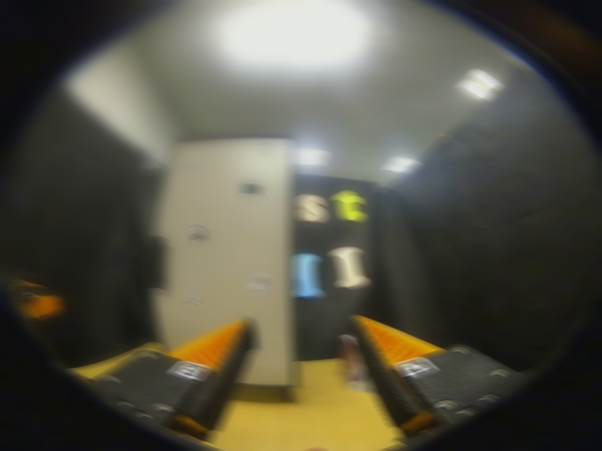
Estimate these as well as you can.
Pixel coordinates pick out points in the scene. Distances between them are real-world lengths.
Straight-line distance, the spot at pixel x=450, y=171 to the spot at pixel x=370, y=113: 175.4 cm.
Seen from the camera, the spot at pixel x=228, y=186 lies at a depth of 39.1 cm.
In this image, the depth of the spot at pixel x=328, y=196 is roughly 145.3 cm.
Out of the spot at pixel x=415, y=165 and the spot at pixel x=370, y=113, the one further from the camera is the spot at pixel x=370, y=113.
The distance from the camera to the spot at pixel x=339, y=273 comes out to 116.6 cm.
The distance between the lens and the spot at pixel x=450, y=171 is 72.0 cm.
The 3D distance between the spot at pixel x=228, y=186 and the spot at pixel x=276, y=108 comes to 214.9 cm.
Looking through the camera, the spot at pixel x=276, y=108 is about 196.7 cm away.
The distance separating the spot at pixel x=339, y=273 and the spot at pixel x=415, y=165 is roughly 87.6 cm.
